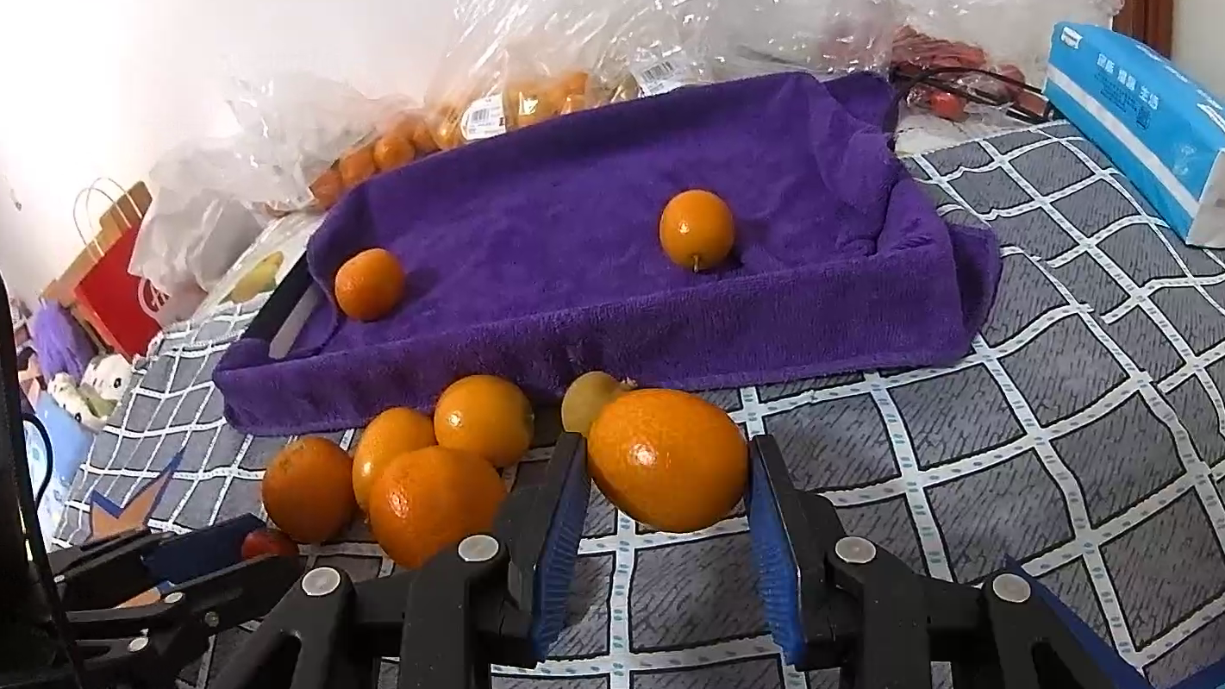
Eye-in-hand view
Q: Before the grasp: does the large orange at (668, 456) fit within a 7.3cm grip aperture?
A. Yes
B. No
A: A. Yes
